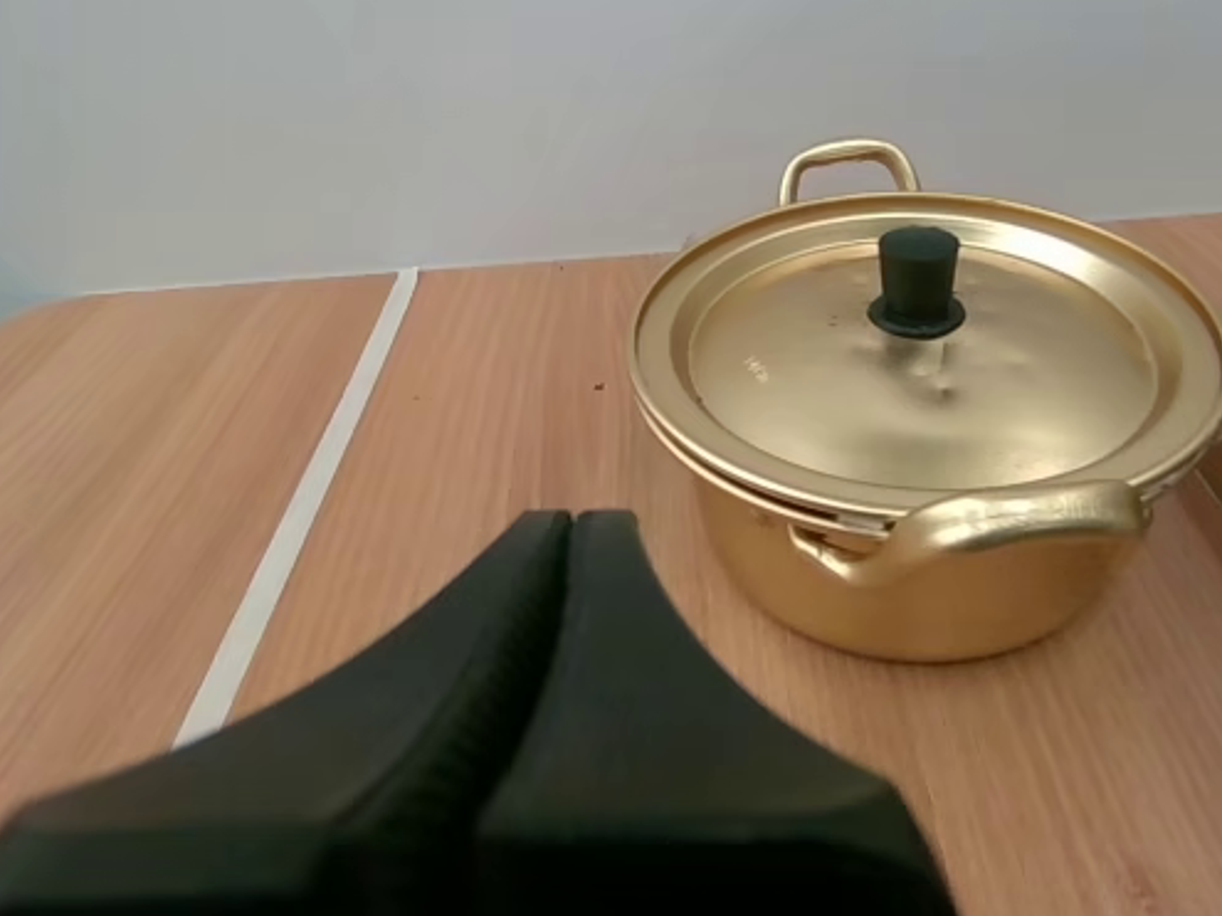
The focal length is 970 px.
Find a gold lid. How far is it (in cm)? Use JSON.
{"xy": [1082, 369], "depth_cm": 25.7}
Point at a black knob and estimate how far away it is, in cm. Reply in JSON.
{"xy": [919, 307], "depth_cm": 26.9}
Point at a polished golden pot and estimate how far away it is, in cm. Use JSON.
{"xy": [929, 403], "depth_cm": 24.8}
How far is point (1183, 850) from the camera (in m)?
0.219
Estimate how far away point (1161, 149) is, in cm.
47.2
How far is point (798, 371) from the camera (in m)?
0.266
